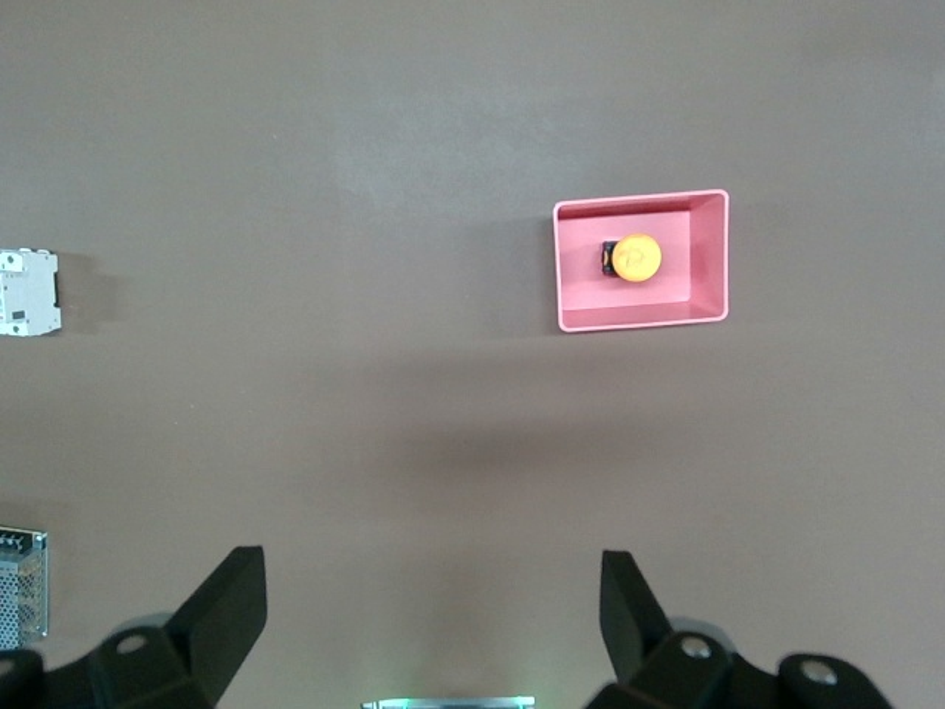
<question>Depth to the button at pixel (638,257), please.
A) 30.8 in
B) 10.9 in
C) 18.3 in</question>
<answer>C</answer>
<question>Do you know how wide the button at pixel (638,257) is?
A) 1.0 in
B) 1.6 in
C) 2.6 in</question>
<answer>B</answer>
